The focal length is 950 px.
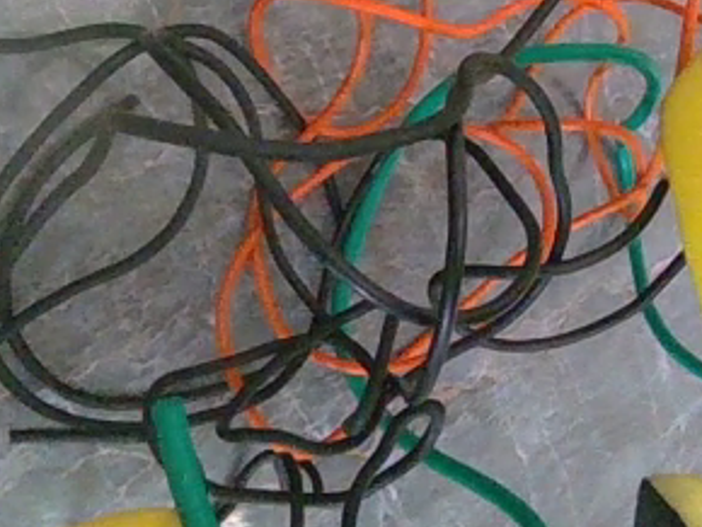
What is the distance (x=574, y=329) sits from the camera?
0.187 metres

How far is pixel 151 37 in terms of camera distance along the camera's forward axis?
0.440 feet

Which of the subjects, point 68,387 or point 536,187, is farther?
point 536,187

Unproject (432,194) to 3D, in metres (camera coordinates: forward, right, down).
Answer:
(0.171, 0.015, -0.013)

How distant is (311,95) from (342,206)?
1.9 centimetres

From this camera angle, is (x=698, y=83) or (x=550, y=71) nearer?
(x=698, y=83)

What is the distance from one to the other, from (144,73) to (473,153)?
0.060 m

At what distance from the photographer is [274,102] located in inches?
5.93

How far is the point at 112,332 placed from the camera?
0.143 m

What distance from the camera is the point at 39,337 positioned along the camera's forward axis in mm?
137

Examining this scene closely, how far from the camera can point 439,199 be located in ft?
0.564

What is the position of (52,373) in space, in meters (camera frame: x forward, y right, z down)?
(0.139, -0.042, 0.015)

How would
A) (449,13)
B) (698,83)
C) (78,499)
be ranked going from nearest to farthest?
(698,83)
(78,499)
(449,13)

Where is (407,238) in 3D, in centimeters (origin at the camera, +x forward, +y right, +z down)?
(17.0, 1.0, -0.5)

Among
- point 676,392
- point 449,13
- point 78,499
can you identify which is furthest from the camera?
point 676,392

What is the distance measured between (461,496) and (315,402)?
1.61 inches

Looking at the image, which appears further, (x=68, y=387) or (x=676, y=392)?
(x=676, y=392)

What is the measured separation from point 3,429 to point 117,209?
0.112ft

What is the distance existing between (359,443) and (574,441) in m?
0.064

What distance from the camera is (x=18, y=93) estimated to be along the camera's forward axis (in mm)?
129

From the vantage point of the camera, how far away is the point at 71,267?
0.138 m

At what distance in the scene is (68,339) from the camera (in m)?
0.139

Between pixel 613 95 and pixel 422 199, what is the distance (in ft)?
0.174
